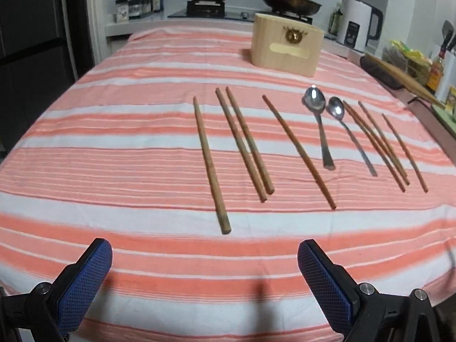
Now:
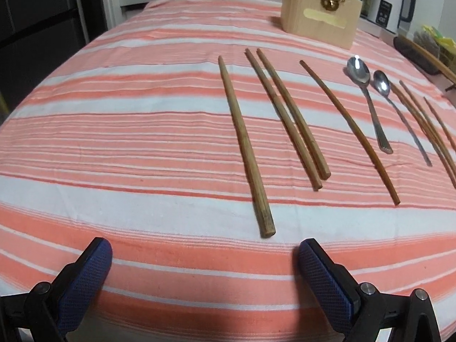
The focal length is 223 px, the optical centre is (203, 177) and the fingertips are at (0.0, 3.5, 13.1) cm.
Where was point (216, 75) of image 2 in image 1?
[192, 115]
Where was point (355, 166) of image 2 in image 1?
[298, 182]
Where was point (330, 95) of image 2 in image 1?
[284, 126]
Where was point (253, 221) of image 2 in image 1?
[216, 224]
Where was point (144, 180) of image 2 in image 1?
[141, 199]
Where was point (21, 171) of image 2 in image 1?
[40, 192]
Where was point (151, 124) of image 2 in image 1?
[143, 158]
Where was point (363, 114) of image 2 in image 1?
[313, 139]
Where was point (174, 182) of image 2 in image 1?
[162, 200]
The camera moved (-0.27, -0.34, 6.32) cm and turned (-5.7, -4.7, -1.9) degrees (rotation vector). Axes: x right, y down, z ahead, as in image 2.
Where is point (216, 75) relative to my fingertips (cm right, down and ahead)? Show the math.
Match in image 1: (192, 115)
Lens distortion: too large to triangulate
Estimated depth ≈ 22.4 cm
Right of the camera ≈ 1.5 cm
Down from the camera ≈ -11.1 cm
From the fingertips = (right, down, depth) - fingertips = (1.5, -11.1, 22.4) - (0.0, 3.5, 13.1) = (1.5, -14.6, 9.3) cm
Between the fingers? no
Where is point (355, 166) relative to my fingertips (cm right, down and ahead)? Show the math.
Match in image 1: (298, 182)
Lens distortion: too large to triangulate
Estimated depth ≈ 14.4 cm
Right of the camera ≈ 11.8 cm
Down from the camera ≈ -0.9 cm
From the fingertips = (right, down, depth) - fingertips = (11.8, -0.9, 14.4) - (0.0, 3.5, 13.1) = (11.8, -4.4, 1.3) cm
Between the fingers? no
